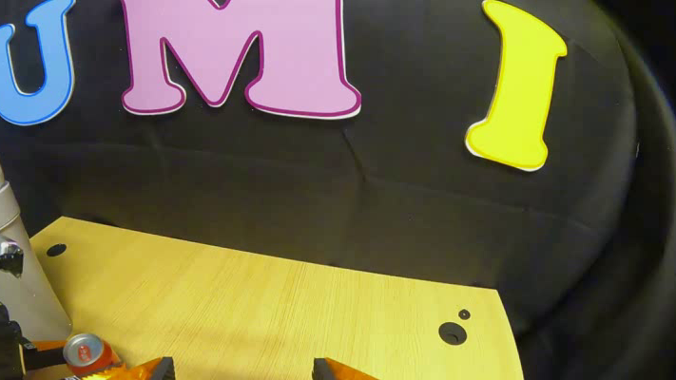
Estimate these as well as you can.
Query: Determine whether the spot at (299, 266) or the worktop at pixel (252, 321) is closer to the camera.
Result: The worktop at pixel (252, 321).
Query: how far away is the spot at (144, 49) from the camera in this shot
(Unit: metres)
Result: Around 0.331 metres.
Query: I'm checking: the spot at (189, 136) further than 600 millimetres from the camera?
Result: No.
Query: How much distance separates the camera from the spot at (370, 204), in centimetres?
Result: Around 47.6 centimetres.
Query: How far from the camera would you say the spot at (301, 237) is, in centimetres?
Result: Around 52.9 centimetres.
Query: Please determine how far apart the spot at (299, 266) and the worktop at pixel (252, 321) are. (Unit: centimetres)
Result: Around 17.0 centimetres.
